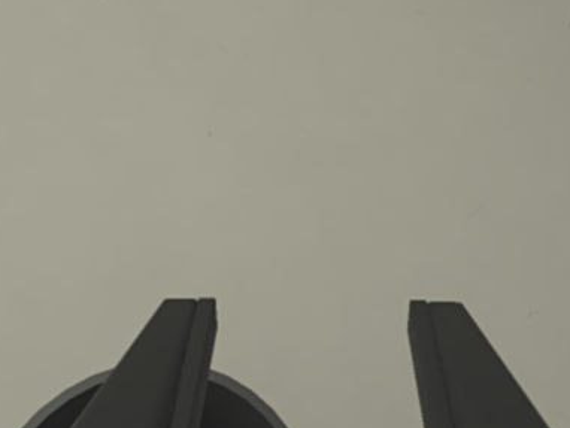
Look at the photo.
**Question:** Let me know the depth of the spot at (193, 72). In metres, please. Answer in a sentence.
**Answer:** The range from the camera to the spot at (193, 72) is 0.363 metres.

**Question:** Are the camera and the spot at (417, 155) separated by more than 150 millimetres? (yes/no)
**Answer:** Yes.

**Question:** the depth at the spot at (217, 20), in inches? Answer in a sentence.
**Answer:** The estimated depth of the spot at (217, 20) from the camera is 14.9 inches.

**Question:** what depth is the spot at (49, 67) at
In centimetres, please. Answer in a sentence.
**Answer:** The z-distance from the camera to the spot at (49, 67) is 36.4 centimetres.

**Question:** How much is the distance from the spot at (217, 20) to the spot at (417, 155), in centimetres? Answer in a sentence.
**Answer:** A straight line from the spot at (217, 20) to the spot at (417, 155) would be 13.3 centimetres long.

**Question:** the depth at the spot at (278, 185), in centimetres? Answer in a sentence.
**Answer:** Seen from the camera, the spot at (278, 185) lies at a depth of 33.5 centimetres.

